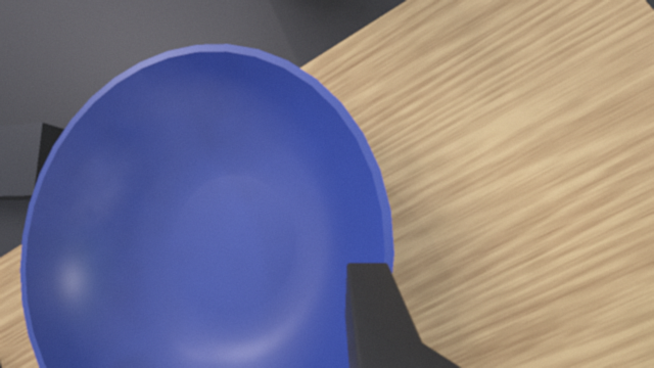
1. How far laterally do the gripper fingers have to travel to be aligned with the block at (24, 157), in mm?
Left 125 mm
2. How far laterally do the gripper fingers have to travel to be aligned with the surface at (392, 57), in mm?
Right 64 mm
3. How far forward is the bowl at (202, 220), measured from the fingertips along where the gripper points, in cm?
9.9 cm
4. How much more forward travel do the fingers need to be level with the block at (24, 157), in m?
0.127 m
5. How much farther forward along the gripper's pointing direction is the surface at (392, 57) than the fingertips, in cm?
11.8 cm
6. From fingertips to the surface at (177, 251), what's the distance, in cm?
11.5 cm
